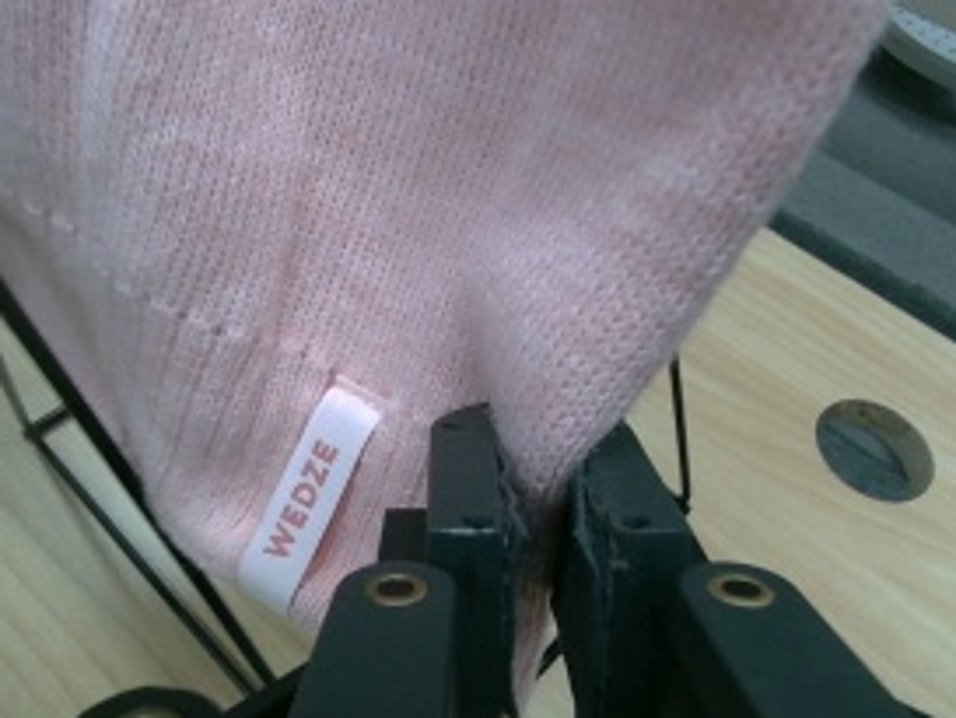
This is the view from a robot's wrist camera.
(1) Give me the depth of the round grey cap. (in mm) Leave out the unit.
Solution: 325
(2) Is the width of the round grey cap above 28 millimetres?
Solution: yes
